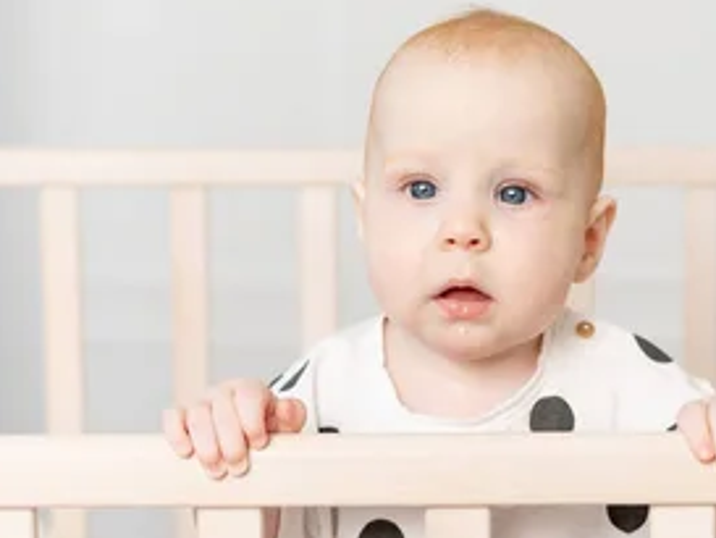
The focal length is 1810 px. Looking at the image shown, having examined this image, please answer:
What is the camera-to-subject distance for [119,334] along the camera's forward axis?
2114 mm

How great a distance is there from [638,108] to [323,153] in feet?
2.20

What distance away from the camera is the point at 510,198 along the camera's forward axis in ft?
3.27

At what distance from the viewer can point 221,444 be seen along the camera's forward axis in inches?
31.9

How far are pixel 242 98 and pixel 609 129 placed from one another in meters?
0.41

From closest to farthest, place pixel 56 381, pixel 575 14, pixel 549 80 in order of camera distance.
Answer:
pixel 549 80, pixel 56 381, pixel 575 14

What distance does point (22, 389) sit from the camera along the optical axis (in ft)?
6.82

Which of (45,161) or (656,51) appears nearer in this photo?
(45,161)

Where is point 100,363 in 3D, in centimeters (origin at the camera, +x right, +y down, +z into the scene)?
(-30, 11, 212)

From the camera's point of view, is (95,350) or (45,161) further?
(95,350)

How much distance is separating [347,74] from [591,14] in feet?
0.91

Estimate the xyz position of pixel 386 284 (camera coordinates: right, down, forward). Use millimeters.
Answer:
(16, 9, 1005)

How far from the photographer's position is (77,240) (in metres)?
1.47

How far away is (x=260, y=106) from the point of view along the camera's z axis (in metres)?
2.05

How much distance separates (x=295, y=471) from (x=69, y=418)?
697 mm

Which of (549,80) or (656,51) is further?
(656,51)

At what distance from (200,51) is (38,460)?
4.20 ft

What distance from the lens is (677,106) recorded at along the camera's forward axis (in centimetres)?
204

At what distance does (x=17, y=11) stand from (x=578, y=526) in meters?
1.20

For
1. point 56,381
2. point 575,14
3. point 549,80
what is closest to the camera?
point 549,80

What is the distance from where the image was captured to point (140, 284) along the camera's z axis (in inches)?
82.8

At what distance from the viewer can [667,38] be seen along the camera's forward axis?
2.03 m

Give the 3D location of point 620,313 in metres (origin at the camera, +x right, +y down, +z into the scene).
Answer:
(0.30, 0.05, 2.07)
